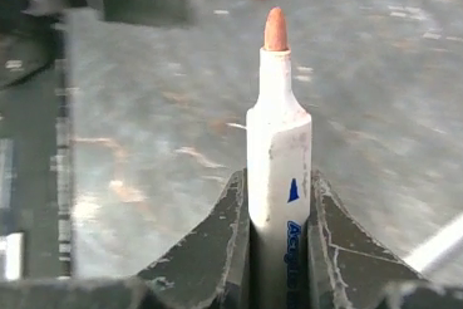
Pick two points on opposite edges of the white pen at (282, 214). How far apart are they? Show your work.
Real size ≈ 1.2 cm
Edges: (250, 214), (309, 214)
Size in pixels = 309 - 250 = 59 px
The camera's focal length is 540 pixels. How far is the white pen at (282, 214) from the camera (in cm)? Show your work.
Depth = focal length * real size / size in pixels = 540 * 1.2 / 59 = 11.0 cm
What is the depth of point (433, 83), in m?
0.342
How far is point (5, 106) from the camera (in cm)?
51.1
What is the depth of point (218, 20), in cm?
44.7
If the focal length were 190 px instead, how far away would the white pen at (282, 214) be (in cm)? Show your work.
Depth = focal length * real size / size in pixels = 190 * 1.2 / 59 = 3.9 cm
